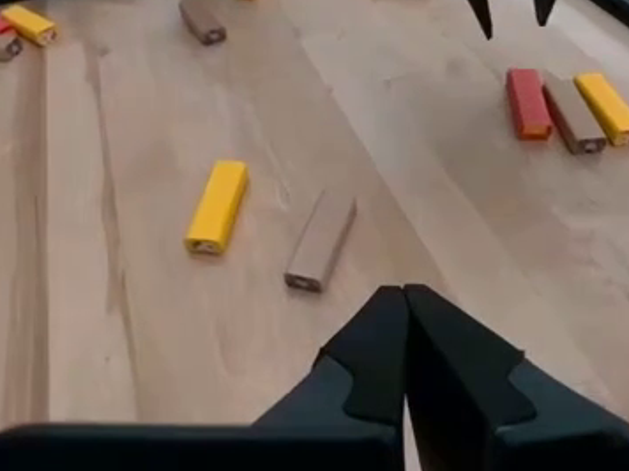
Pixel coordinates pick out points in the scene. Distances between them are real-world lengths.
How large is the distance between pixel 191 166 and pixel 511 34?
32.2 centimetres

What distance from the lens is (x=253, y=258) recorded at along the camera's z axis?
37.2 centimetres

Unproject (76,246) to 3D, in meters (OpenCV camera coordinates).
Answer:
(-0.158, 0.007, 0.392)

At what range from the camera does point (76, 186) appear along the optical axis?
0.430m

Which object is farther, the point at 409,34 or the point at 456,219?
the point at 409,34

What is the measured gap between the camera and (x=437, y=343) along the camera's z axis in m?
0.078

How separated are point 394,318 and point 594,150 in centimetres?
38.3

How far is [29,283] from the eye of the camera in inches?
14.74

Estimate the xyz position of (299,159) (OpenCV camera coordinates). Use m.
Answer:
(-0.011, -0.057, 0.430)

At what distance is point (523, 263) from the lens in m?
0.349

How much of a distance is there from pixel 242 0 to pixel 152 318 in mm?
392

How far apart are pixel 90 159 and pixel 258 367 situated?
232 millimetres

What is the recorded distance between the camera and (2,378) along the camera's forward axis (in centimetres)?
33.2

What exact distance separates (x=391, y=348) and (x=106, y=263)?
33.6 cm

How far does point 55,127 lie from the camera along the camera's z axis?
1.572 ft

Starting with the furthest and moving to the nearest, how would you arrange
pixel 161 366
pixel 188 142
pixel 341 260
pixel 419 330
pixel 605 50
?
1. pixel 605 50
2. pixel 188 142
3. pixel 341 260
4. pixel 161 366
5. pixel 419 330

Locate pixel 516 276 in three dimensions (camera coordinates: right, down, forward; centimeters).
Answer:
(12.4, 2.5, 34.4)

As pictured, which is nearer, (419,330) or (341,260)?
(419,330)

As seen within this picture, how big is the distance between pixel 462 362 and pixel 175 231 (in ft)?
1.119

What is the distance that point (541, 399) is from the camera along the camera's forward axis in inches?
2.45

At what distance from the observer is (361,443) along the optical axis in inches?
1.36

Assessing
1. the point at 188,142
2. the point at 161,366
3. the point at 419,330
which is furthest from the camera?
the point at 188,142
